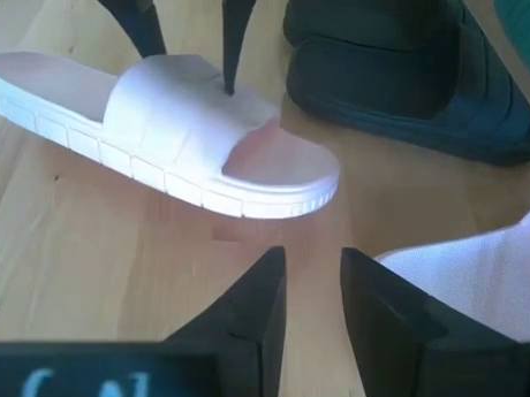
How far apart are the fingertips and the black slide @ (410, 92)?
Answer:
0.250 meters
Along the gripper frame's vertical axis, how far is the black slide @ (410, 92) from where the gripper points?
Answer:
0.036 meters up
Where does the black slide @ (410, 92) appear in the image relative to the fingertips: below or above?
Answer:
above
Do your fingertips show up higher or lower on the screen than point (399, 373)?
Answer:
higher
